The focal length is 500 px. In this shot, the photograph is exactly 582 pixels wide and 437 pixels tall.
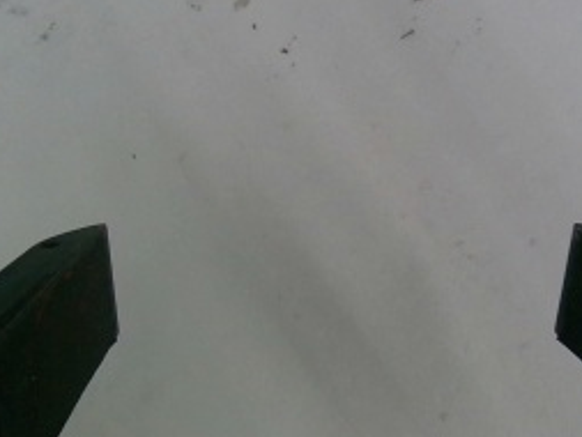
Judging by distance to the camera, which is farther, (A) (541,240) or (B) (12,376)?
(A) (541,240)

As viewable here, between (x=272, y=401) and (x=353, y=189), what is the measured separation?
76mm

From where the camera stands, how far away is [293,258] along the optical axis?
0.168 m

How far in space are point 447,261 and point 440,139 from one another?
4.1 centimetres

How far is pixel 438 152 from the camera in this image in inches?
6.55

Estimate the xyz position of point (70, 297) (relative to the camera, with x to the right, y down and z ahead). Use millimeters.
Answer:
(-34, 12, 77)

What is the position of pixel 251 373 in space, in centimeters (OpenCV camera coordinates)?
(-1.3, 5.2, 16.8)

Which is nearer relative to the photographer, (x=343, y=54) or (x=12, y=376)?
(x=12, y=376)

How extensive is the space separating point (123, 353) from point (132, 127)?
7.7cm

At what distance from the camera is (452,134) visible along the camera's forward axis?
6.54 inches

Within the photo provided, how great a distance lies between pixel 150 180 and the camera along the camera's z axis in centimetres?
17.0

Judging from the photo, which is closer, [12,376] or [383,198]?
[12,376]

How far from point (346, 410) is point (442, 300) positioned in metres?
0.049

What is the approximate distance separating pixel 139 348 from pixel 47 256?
0.326 ft

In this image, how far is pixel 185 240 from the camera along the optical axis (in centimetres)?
16.9

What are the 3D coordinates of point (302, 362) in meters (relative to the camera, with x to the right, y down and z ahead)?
(0.004, 0.048, 0.168)

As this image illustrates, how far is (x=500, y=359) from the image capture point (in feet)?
0.542

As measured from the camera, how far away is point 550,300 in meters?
0.165

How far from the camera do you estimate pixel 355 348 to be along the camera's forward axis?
16.7 centimetres

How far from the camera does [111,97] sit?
0.559 ft
